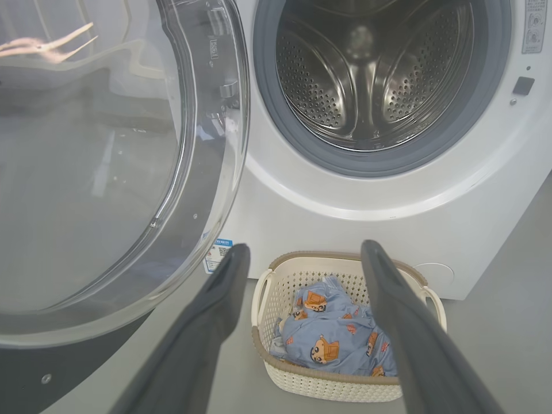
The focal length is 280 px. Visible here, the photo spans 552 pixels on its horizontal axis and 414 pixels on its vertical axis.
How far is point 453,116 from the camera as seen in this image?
37.2 centimetres

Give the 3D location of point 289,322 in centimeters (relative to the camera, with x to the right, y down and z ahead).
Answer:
(2.2, 20.2, 49.7)

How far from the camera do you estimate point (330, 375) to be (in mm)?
357

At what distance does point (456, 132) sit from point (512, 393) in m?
0.457

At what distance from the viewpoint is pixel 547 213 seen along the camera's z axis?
84.6cm

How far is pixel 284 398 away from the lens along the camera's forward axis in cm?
45.6

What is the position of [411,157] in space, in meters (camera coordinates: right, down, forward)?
(0.203, -0.075, 0.409)

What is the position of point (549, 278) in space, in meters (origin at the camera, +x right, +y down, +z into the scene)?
(0.682, 0.182, 0.626)

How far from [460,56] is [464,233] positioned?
284 millimetres

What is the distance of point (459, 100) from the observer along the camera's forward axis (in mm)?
364

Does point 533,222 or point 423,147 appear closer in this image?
point 423,147

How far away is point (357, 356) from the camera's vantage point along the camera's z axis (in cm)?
44.5

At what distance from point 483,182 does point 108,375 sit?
66.8cm

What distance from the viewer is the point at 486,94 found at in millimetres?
338

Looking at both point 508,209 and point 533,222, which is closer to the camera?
point 508,209

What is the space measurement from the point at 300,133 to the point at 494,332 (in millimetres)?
552

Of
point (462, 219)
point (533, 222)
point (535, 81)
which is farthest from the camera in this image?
point (533, 222)

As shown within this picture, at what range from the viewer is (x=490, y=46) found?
0.306 m

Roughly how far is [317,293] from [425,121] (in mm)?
347

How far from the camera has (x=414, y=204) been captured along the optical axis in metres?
0.453

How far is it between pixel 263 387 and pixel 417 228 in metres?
0.366

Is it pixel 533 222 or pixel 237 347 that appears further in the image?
pixel 533 222

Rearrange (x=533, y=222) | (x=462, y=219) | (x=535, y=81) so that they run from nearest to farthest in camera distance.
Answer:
(x=535, y=81) < (x=462, y=219) < (x=533, y=222)
